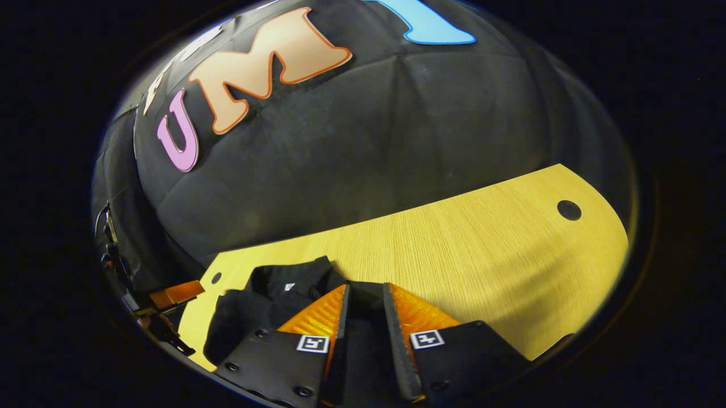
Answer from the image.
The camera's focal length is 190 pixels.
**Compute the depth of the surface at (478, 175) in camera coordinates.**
33.8 cm

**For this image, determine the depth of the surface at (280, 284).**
30.9 cm

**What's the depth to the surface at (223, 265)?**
47.4 cm

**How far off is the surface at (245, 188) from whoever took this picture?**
40.5 cm

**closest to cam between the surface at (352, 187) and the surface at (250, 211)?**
the surface at (352, 187)

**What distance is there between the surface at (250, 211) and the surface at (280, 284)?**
26.1 cm

